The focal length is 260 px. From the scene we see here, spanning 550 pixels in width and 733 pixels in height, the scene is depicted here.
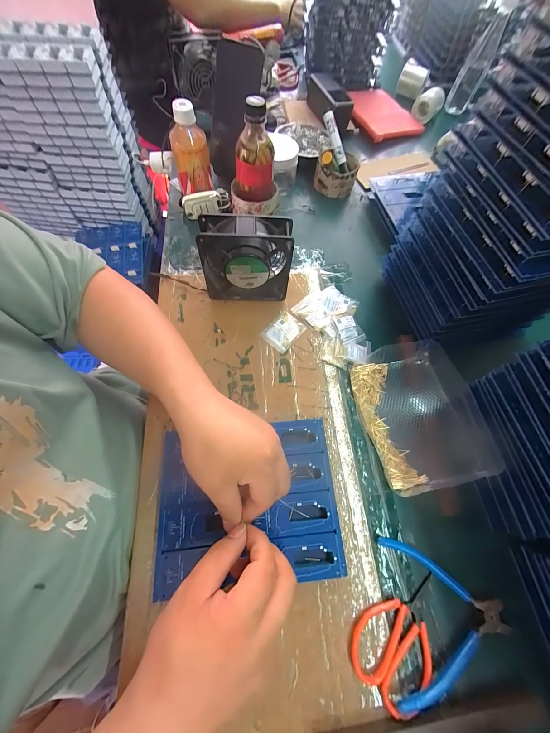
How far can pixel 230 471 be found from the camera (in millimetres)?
213

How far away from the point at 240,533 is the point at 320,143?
2.288 feet

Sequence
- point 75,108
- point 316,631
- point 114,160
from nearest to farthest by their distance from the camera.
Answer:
point 316,631 < point 75,108 < point 114,160

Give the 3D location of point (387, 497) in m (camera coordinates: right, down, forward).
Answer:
(0.137, 0.160, 0.323)

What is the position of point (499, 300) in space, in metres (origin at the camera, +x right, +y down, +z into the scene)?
(0.245, -0.072, 0.288)

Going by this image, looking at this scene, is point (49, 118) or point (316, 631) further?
point (49, 118)

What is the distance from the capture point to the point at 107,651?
324 mm

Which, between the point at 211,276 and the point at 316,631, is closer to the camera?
the point at 316,631

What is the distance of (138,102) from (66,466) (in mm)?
1250

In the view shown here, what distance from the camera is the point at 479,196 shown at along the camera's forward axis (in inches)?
10.88

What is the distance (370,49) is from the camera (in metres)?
0.64

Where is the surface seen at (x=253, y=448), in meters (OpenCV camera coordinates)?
(-0.018, 0.067, 0.216)

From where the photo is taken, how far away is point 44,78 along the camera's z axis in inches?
19.03

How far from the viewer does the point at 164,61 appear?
75.4cm

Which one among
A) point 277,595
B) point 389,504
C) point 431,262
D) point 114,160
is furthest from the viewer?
point 114,160

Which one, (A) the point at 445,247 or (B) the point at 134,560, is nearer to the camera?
(B) the point at 134,560

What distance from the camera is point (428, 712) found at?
0.24 metres

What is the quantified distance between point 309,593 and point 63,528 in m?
0.25

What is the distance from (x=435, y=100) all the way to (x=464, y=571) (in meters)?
0.92

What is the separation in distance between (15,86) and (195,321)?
58.3 centimetres

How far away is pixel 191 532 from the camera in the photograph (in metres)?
0.28

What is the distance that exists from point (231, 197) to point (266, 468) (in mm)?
460

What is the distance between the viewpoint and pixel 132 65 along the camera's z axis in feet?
2.72
